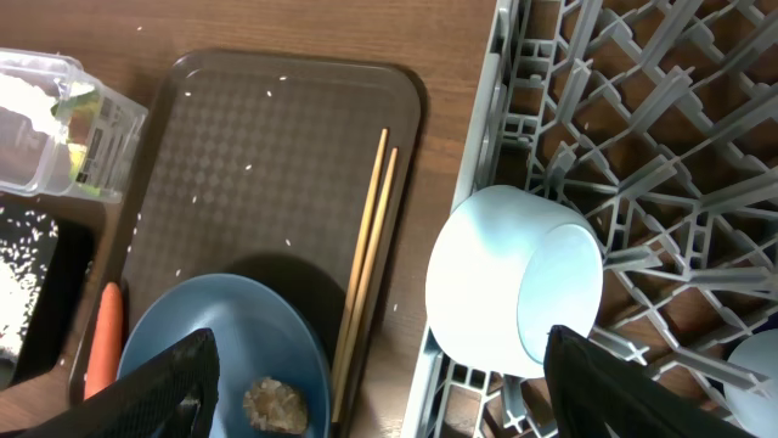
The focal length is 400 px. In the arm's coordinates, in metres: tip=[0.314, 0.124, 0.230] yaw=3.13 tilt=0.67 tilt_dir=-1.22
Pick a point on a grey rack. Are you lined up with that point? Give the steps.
Grey rack: pixel (709, 273)
Going straight down, the gripper lands at: (449, 325)
Gap right in the picture ≈ 0.158 m
Gap up in the picture ≈ 0.032 m
Picture right, in the arm's axes = (cos(yaw), sin(yaw)) = (cos(3.13), sin(3.13)) = (-1.000, 0.012)
Picture up, in the arm's axes = (-sin(yaw), cos(yaw)) = (-0.012, -1.000)
Move = gap right * picture right + gap up * picture up = 0.158 * (-1.000, 0.012) + 0.032 * (-0.012, -1.000) = (-0.158, -0.030) m
Target = tip + move = (0.314, 0.124) + (-0.158, -0.030) = (0.156, 0.094) m
Distance to move = sqrt((-0.158)^2 + (-0.030)^2) = 0.161 m
Lined up (within 0.02 m)? 0.161 >= 0.02, so no
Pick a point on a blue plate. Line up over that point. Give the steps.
Blue plate: pixel (269, 346)
Going straight down, the gripper lands at: (449, 325)
Gap right in the picture ≈ -0.171 m
Gap up in the picture ≈ -0.029 m
Picture right, in the arm's axes = (cos(yaw), sin(yaw)) = (cos(3.13), sin(3.13)) = (-1.000, 0.012)
Picture up, in the arm's axes = (-sin(yaw), cos(yaw)) = (-0.012, -1.000)
Move = gap right * picture right + gap up * picture up = -0.171 * (-1.000, 0.012) + (-0.029) * (-0.012, -1.000) = (0.171, 0.027) m
Target = tip + move = (0.314, 0.124) + (0.171, 0.027) = (0.485, 0.151) m
Distance to move = sqrt(0.171^2 + 0.027^2) = 0.173 m
Lined up already (within 0.02 m)? 0.173 >= 0.02, so no
